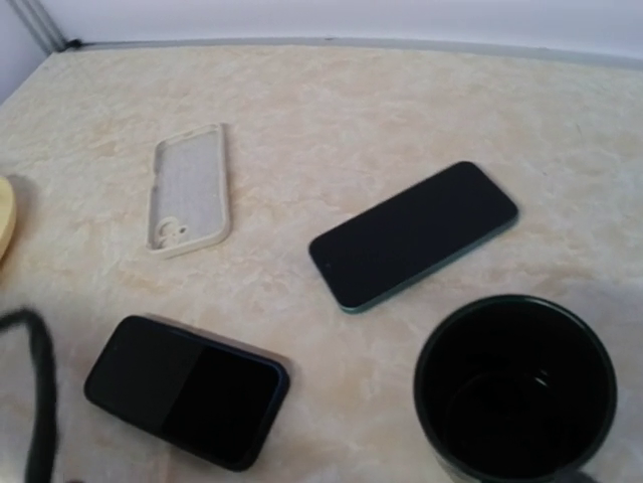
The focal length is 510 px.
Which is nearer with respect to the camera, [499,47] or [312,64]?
[499,47]

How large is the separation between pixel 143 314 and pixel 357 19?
1.265 ft

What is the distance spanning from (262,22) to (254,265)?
1.155 ft

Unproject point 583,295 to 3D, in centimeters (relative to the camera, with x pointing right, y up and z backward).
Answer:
(17.3, -3.5, -30.9)

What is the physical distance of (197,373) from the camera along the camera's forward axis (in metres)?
0.341

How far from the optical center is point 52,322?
16.56 inches

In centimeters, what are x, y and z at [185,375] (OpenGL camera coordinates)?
(-9.1, -9.2, -34.3)

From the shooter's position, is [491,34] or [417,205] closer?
[417,205]

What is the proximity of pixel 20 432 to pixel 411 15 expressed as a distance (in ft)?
1.759

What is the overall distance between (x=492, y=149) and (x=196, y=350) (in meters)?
0.278

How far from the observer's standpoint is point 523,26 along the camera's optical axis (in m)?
0.464

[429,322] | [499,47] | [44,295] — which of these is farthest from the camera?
[499,47]

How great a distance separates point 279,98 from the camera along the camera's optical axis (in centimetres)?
51.6

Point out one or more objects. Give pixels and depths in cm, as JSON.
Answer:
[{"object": "black mug", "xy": [514, 387], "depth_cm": 28.2}, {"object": "dark phone", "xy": [414, 233], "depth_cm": 36.4}]

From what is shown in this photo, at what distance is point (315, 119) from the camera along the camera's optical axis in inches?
18.87

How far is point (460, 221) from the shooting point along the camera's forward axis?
1.177ft

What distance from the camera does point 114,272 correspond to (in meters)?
0.434

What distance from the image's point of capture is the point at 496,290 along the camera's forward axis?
329 mm
